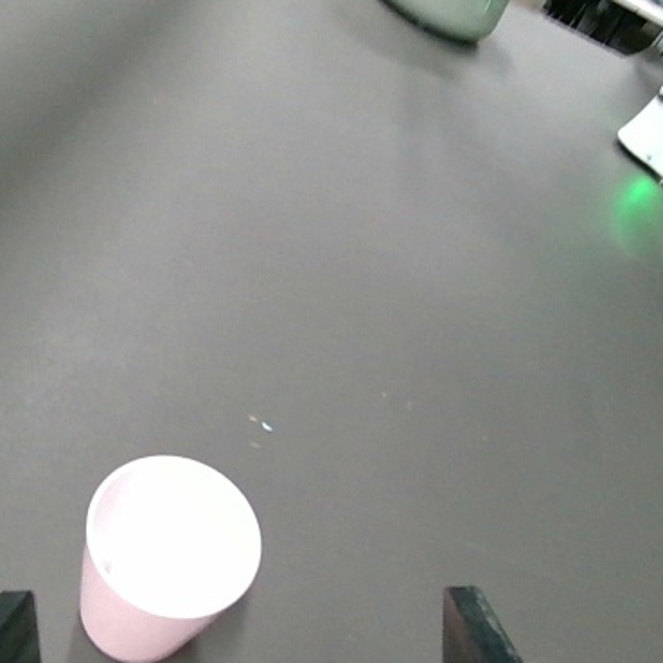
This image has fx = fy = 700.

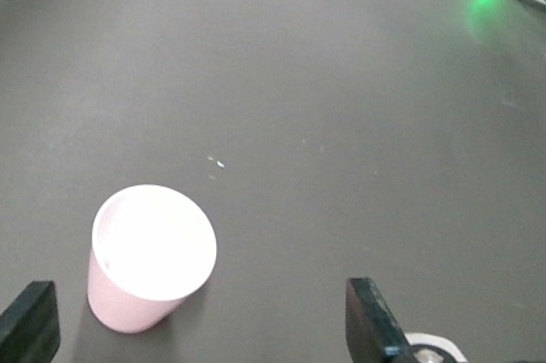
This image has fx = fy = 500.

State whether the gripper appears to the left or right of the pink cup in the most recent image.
right
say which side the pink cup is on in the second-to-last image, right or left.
left
